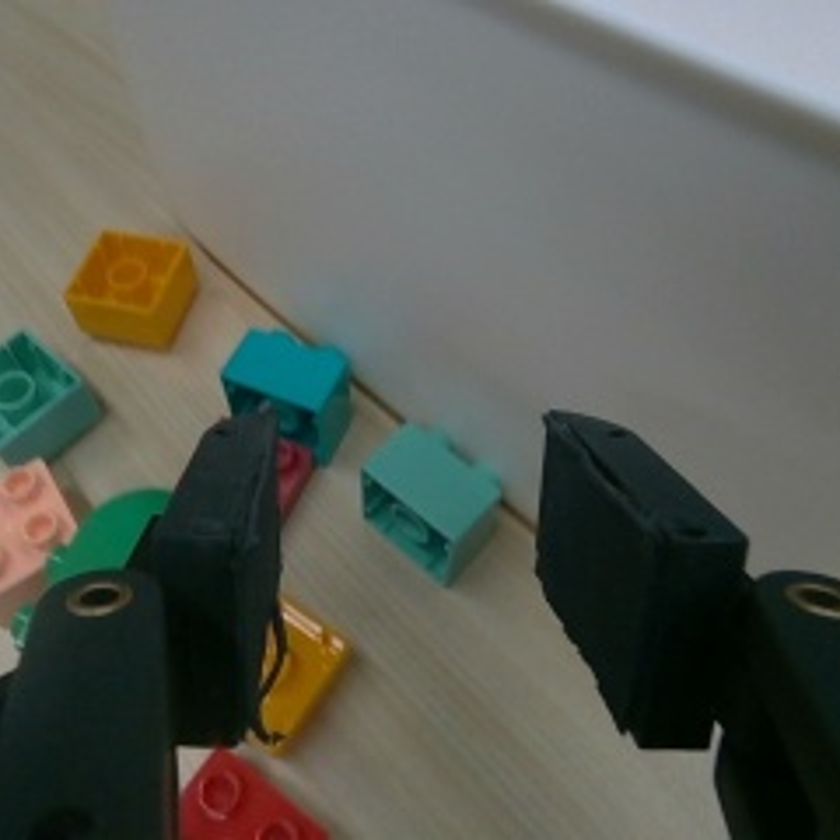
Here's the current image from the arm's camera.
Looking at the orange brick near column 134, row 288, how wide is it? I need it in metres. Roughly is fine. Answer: 0.04 metres.
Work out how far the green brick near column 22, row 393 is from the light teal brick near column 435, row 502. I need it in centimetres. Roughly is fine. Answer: 13 centimetres.
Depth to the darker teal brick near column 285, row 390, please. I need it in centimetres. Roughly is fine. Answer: 21 centimetres.
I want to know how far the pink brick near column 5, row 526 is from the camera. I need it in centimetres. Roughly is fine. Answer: 20 centimetres.
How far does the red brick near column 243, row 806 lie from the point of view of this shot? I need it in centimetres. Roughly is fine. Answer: 16 centimetres.
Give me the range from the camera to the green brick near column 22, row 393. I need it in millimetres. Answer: 232 millimetres.
